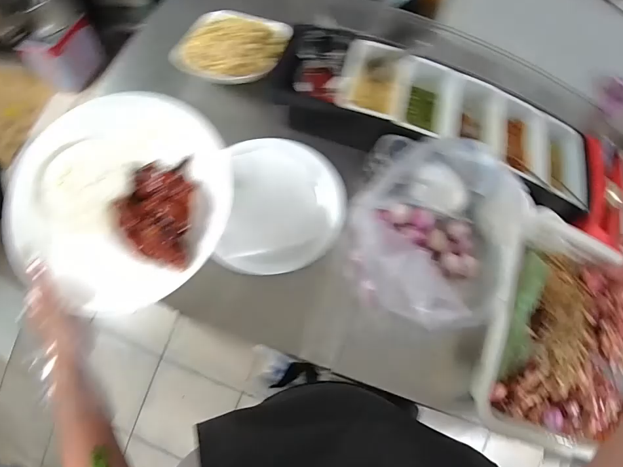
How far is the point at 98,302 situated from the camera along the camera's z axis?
1.206 feet

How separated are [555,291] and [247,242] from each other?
0.368 meters

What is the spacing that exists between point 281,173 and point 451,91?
0.898ft

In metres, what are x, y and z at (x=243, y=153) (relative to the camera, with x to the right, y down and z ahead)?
(-0.088, -0.109, 0.531)

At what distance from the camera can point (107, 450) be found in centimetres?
32.1

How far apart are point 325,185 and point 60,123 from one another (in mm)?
341

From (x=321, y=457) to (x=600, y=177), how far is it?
0.555 m

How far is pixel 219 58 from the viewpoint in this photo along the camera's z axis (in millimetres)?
540

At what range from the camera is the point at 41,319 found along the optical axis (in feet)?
1.047

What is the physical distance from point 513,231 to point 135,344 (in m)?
1.226

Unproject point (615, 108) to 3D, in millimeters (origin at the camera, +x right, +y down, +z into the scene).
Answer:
(491, -216, 481)

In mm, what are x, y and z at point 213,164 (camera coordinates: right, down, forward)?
(-107, -79, 435)

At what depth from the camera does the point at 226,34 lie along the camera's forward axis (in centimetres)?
55.5

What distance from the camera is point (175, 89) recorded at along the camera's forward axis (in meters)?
0.649

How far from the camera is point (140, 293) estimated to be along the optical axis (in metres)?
0.384

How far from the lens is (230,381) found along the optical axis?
116.1cm

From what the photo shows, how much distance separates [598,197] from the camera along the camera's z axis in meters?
0.482
